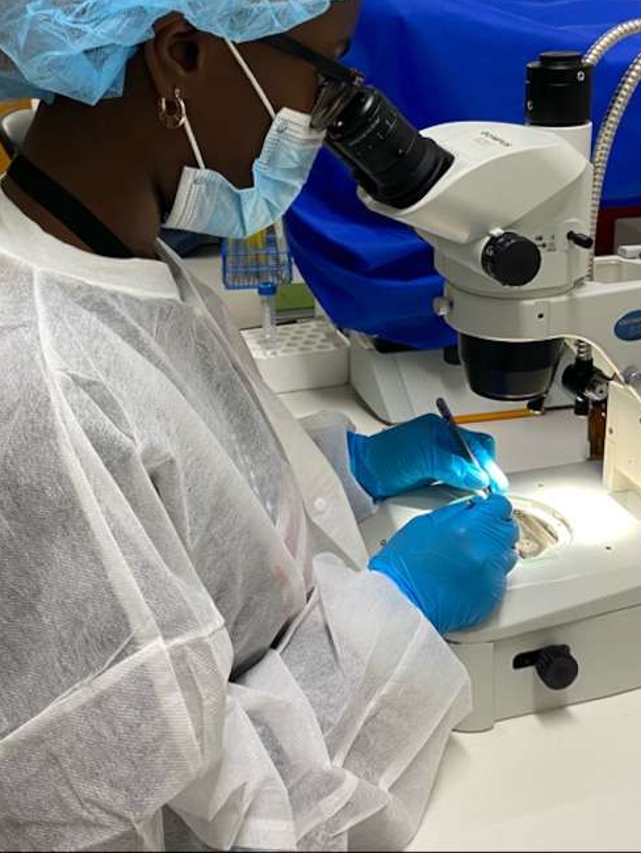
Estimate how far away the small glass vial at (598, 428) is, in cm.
101.8
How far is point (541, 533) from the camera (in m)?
0.90
